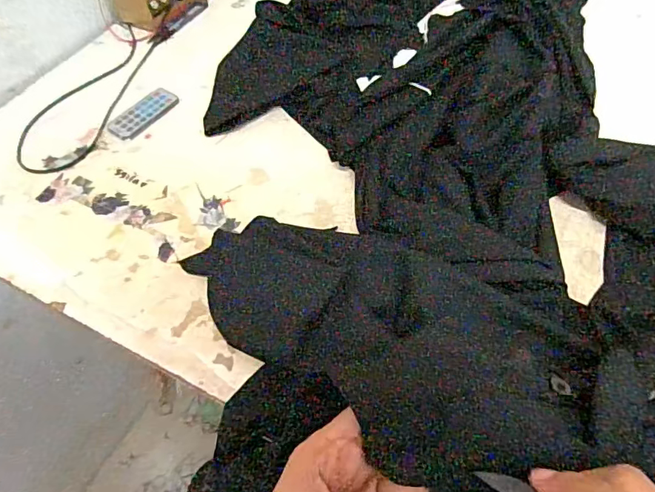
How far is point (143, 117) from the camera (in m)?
0.576
